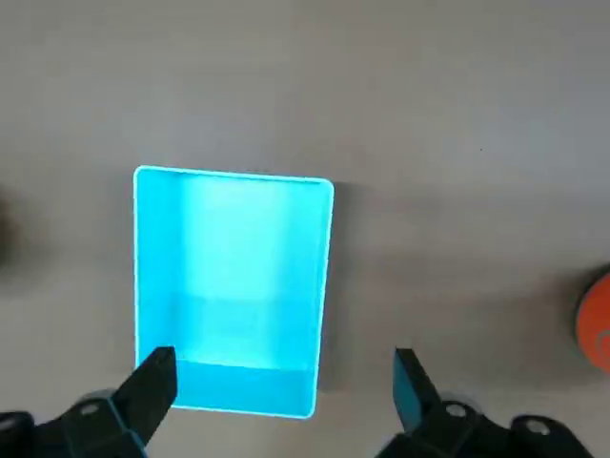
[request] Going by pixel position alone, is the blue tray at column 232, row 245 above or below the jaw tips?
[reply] above
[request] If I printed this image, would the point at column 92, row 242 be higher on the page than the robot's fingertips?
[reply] yes
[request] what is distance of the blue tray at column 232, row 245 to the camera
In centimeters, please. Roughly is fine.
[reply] 56
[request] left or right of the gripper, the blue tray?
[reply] left
